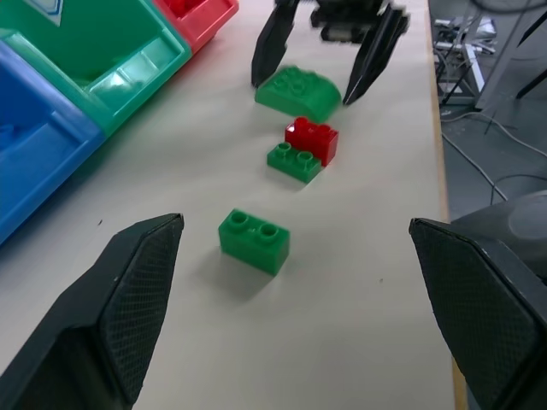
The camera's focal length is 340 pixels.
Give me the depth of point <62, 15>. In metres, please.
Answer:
0.277 m
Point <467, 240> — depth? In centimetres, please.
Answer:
7.7 cm
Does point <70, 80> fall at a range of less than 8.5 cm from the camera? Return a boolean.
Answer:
false
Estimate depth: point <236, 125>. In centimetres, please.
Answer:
26.1 cm
